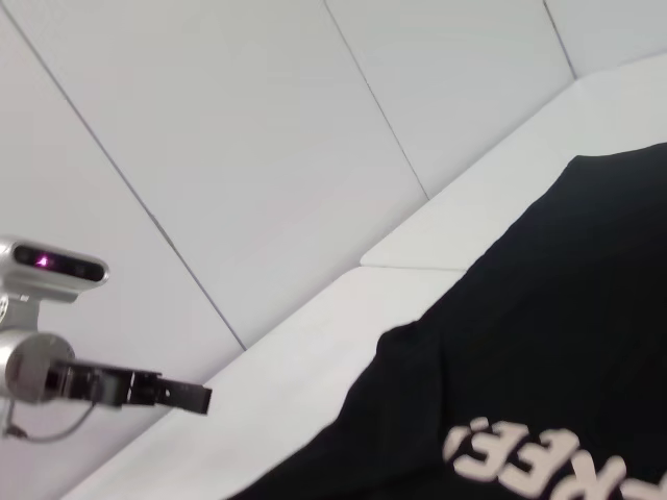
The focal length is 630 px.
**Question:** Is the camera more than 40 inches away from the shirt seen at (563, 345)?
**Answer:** No

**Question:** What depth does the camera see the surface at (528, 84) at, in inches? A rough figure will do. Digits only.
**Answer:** 45

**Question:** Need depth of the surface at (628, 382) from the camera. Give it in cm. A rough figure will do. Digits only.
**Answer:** 43

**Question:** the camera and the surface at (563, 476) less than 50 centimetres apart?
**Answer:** Yes

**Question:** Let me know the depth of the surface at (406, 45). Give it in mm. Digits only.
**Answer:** 1007

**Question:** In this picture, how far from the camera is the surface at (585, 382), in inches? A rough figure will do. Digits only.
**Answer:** 18

